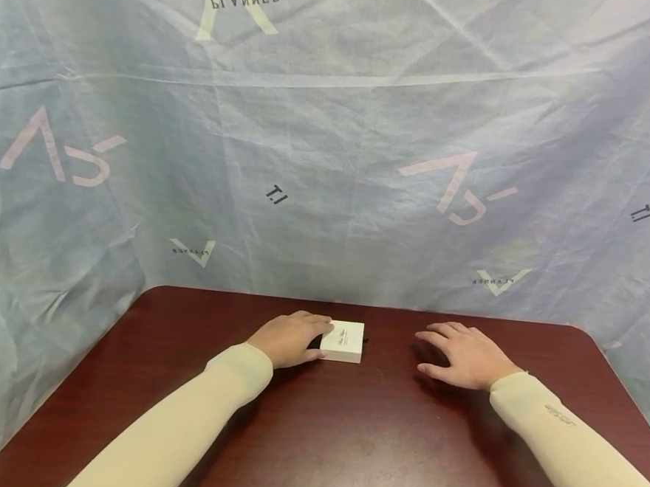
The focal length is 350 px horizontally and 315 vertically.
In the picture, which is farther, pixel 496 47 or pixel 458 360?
pixel 458 360

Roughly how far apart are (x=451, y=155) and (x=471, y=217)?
129 millimetres

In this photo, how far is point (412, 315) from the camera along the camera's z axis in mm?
749

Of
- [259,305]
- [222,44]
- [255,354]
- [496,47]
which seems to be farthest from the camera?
[259,305]

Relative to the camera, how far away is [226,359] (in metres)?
0.502

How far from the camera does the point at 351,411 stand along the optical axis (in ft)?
1.895

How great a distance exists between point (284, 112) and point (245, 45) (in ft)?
0.303

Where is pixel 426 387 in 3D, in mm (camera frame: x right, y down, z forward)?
(183, 289, 617)

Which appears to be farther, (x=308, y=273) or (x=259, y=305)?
(x=259, y=305)

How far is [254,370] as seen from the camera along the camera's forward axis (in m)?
0.498

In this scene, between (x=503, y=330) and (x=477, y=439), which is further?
(x=503, y=330)

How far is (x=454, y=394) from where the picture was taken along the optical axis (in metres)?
0.604

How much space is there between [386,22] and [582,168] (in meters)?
0.392

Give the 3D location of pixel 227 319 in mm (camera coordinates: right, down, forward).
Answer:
(-211, 187, 799)

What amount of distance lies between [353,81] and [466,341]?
48.2 cm

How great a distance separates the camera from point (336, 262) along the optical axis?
2.216ft

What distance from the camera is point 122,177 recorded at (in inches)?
25.11

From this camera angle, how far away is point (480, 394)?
59.8cm

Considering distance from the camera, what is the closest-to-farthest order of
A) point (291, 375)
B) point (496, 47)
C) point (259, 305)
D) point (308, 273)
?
1. point (496, 47)
2. point (291, 375)
3. point (308, 273)
4. point (259, 305)

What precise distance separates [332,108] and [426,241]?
0.296 m

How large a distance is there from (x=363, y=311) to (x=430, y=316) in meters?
0.146

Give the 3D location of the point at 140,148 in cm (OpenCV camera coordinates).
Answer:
(-29.3, -16.9, 59.6)

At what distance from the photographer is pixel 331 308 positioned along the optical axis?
0.789 m
